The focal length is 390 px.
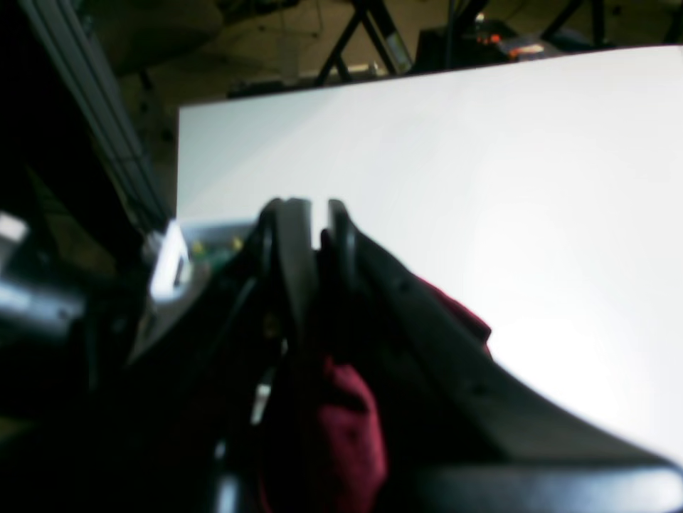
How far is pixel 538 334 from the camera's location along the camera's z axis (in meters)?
0.255

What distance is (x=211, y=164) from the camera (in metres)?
0.347

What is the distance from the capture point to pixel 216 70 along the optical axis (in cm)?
168.3

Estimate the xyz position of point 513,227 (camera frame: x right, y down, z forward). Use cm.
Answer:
(13.2, -2.2, 31.0)

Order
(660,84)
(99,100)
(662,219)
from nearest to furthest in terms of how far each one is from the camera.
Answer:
(662,219) < (660,84) < (99,100)

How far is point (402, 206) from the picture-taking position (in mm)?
321

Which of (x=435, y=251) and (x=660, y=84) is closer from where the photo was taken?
(x=435, y=251)

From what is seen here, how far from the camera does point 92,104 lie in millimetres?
649

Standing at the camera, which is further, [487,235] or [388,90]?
[388,90]

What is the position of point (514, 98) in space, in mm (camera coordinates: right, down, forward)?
(181, -166, 422)

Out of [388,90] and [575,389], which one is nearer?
[575,389]

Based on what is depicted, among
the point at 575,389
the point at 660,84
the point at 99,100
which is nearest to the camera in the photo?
the point at 575,389

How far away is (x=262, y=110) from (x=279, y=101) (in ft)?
0.077

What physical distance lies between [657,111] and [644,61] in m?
0.110

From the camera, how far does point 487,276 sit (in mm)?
281

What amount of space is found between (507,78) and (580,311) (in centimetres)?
29.6

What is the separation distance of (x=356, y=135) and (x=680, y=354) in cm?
29.2

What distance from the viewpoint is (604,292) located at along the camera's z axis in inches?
10.89

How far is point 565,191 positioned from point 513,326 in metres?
0.149

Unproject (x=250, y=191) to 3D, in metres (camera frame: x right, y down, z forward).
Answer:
(-0.078, -0.055, 0.327)

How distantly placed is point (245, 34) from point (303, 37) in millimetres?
301

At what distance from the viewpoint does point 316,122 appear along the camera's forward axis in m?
0.389

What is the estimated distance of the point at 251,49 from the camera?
180.1 centimetres
